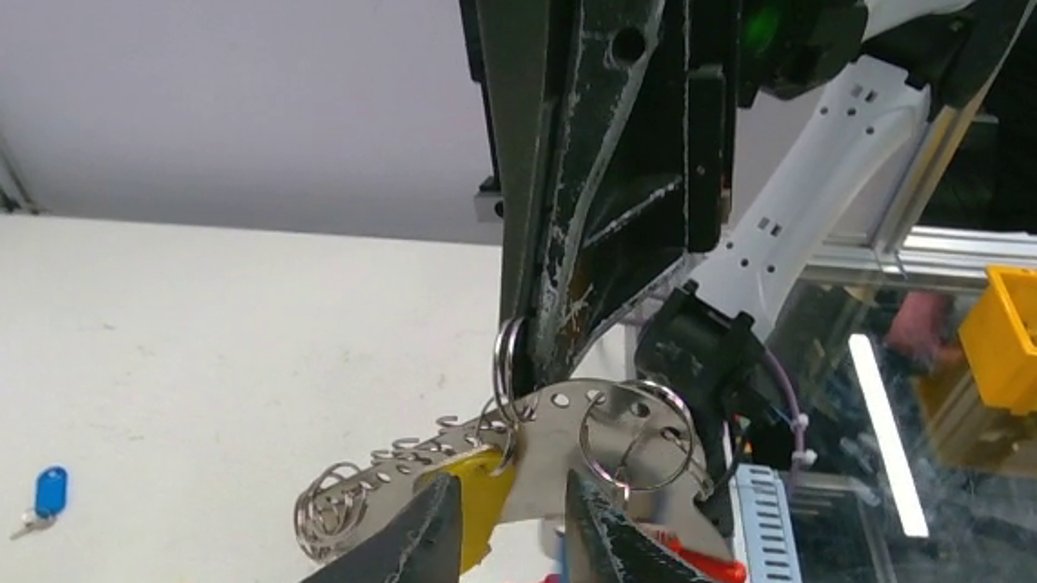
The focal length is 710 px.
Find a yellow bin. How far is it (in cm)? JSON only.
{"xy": [1027, 351], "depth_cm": 58.7}
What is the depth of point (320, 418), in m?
0.614
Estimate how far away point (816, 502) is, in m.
0.575
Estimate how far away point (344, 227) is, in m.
0.837
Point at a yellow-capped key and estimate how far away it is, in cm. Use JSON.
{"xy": [485, 491], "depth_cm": 15.7}
